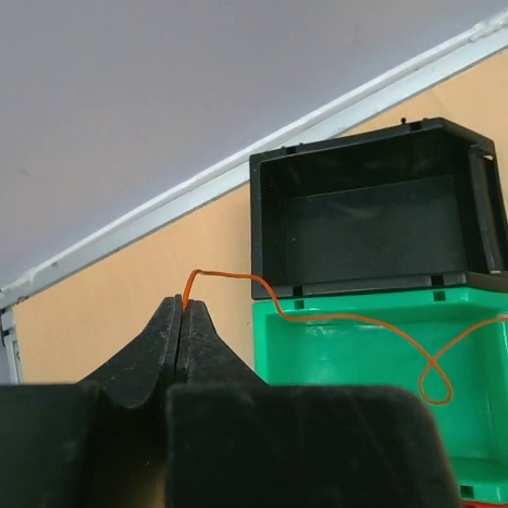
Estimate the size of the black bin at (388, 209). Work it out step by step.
Real span ≈ 18.0 cm
Edge pixels: (252, 208), (503, 206)
Span in the image = √((503 − 252)² + (208 − 206)²) = 251 px
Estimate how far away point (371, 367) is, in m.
0.340
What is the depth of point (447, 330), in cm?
32.3
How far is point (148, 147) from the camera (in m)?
0.394
